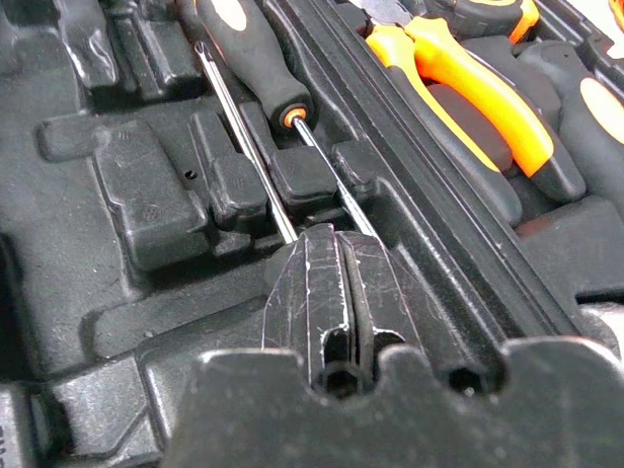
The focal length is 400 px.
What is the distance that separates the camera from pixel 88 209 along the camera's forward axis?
0.126 metres

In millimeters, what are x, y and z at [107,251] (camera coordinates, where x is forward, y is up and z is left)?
(121, -5, 62)

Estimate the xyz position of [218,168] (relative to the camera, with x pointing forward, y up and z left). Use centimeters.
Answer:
(12.3, 2.0, 2.9)

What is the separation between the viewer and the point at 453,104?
0.163 meters

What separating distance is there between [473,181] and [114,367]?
4.72 inches

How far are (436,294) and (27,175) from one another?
13.5 centimetres

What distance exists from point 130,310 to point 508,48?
0.633 ft

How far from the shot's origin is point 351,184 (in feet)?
0.430

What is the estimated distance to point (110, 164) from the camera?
4.57 inches

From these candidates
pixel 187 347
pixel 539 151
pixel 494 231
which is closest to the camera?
pixel 187 347

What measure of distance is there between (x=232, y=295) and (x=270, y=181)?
0.122 feet

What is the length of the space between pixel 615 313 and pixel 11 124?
0.672 feet

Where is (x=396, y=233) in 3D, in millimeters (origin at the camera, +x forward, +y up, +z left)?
(129, 0, -27)

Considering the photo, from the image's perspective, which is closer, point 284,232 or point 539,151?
point 284,232

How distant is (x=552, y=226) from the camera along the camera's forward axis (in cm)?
13.0

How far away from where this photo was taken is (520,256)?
11.9 centimetres

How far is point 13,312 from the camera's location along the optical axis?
106 mm

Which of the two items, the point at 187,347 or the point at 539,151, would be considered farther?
the point at 539,151

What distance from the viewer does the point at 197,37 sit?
16.1 centimetres

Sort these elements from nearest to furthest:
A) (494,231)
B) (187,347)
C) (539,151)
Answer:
1. (187,347)
2. (494,231)
3. (539,151)

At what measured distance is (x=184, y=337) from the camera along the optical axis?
0.323 feet

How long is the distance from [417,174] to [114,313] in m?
0.099
